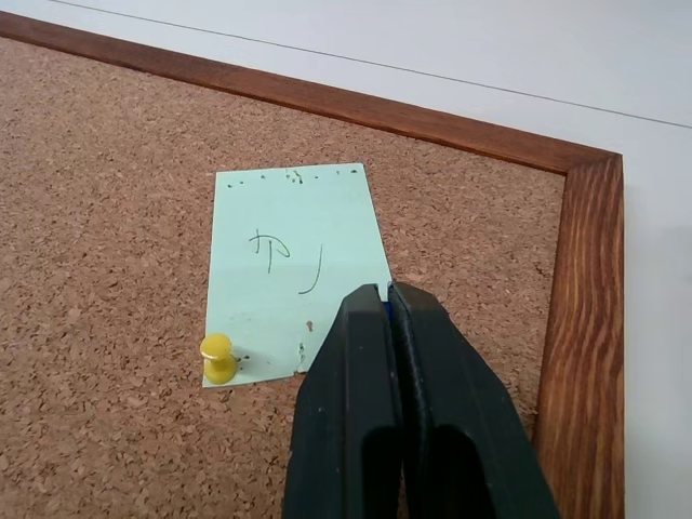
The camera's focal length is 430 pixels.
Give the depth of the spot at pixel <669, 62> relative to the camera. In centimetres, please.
22.9 cm
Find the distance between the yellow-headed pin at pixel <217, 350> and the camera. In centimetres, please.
9.4 cm
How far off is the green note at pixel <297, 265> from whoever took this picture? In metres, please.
0.123 m
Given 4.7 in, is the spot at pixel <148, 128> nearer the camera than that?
No
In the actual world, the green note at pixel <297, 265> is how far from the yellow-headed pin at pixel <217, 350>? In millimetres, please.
38 mm
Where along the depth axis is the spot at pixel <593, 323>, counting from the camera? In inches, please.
4.3 in
